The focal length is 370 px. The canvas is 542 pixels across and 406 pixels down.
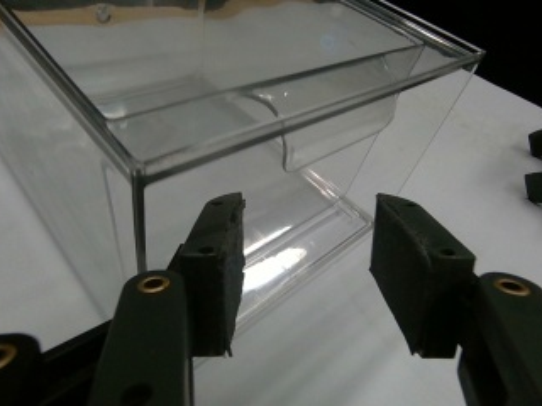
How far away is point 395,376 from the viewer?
0.525 ft

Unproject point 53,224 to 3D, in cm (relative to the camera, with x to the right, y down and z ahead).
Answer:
(-9.6, 0.9, 16.1)

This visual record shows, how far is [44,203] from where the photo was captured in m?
0.156

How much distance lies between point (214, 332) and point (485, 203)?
0.262 m

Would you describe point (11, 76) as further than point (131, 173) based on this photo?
Yes

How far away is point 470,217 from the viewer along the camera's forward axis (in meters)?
0.257

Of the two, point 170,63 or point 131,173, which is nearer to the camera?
point 131,173

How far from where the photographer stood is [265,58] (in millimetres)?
234

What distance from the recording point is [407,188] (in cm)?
26.2

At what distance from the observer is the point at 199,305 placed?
73 mm

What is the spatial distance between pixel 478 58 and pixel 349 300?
0.398 ft

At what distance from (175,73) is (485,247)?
0.254m

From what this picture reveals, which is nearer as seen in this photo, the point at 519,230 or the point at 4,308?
the point at 4,308

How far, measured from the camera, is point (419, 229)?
0.083m

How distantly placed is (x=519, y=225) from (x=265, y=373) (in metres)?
0.220

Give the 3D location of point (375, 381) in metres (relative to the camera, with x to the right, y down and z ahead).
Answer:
(0.045, 0.077, 0.156)

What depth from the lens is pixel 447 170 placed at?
0.964 ft

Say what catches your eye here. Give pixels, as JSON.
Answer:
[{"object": "box", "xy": [193, 110]}]
